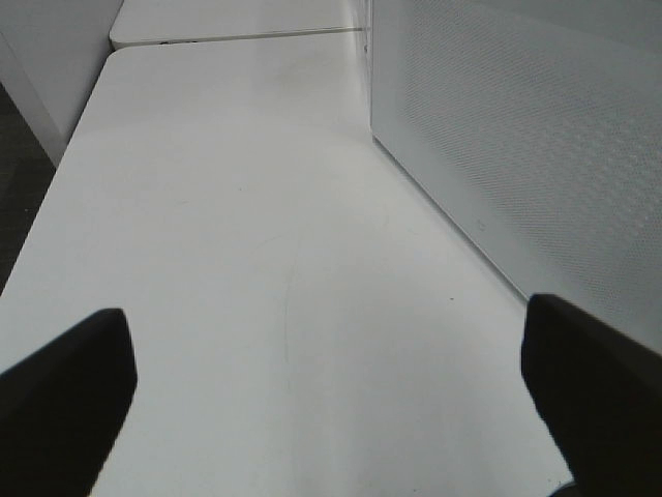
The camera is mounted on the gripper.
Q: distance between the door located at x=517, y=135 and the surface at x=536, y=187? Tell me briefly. That's roughly 1.4 inches.
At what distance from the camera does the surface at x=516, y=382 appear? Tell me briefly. It's 14.0 inches away.
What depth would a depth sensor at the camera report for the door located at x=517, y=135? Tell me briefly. That's 12.9 inches.
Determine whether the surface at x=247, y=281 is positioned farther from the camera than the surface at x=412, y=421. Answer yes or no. Yes
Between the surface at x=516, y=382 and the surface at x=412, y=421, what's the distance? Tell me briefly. Around 3.1 inches.
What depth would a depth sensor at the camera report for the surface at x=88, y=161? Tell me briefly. It's about 21.2 inches away.
